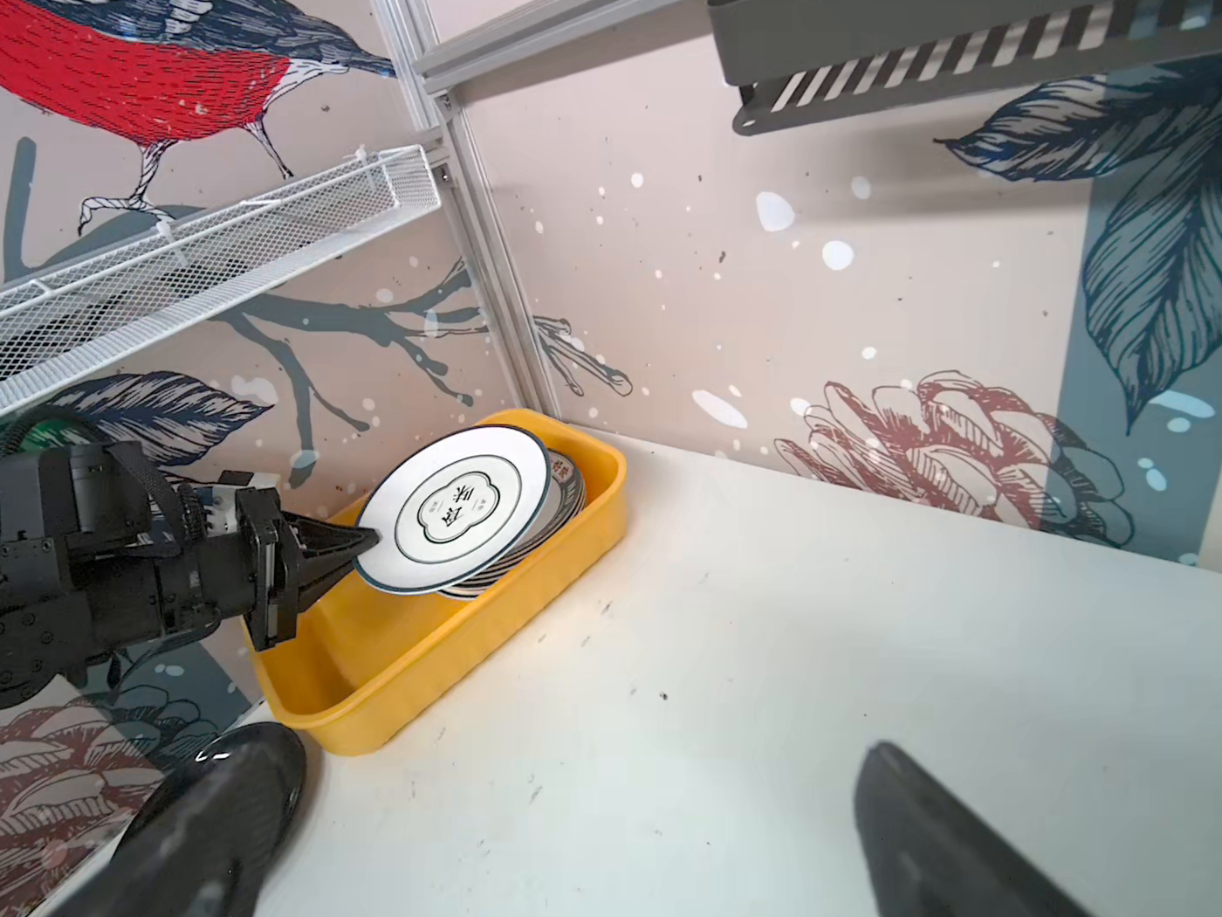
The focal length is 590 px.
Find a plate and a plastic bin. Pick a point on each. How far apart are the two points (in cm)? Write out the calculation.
Plate: pixel (457, 504), depth ~ 53.4 cm
Plastic bin: pixel (335, 668), depth ~ 55.3 cm
Difference across the image ~ 18.9 cm
Depth difference = 55.3 - 53.4 = 1.9 cm
Total distance = sqrt(difference across the image**2 + depth difference**2) = sqrt(18.9**2 + 1.9**2) = 19.0 cm
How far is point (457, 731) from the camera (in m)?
0.458
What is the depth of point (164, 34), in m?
0.478
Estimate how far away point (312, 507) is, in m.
0.629
